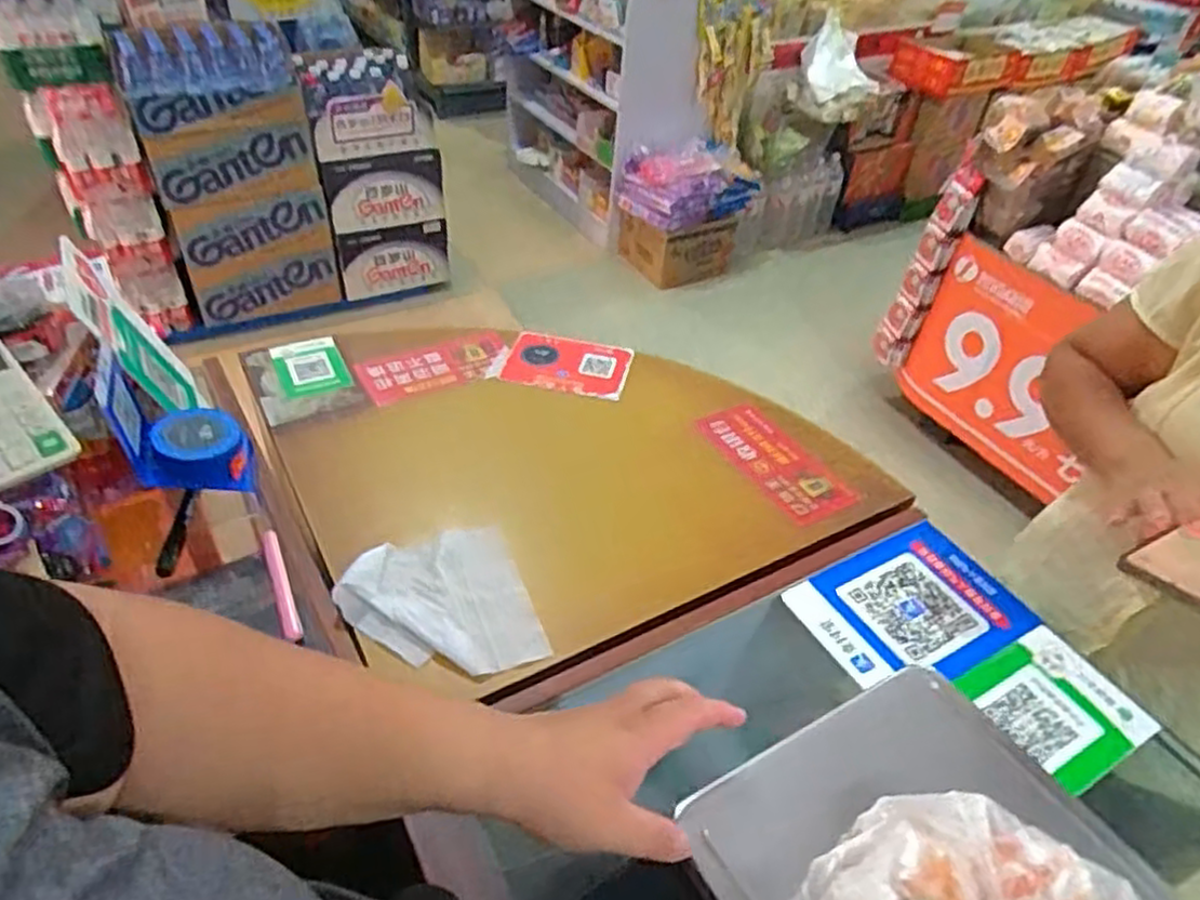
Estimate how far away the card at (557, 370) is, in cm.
102.8
